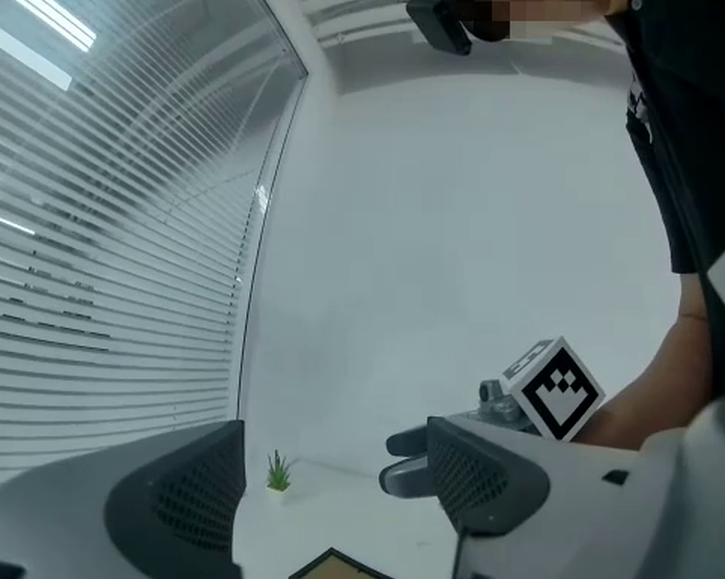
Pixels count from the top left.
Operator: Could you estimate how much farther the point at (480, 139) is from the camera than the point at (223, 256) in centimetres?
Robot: 37.8
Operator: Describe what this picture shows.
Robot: Between the dark-padded jaws of a gripper, a small green plant sits on a white surface in a white-walled room, with window blinds on the left and a person in dark clothing on the right beside a cube with a black-and-white marker.
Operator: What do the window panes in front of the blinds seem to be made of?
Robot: Clear glass
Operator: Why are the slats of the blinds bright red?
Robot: The slats of the blinds aren't red; they are a pale whitish grey.
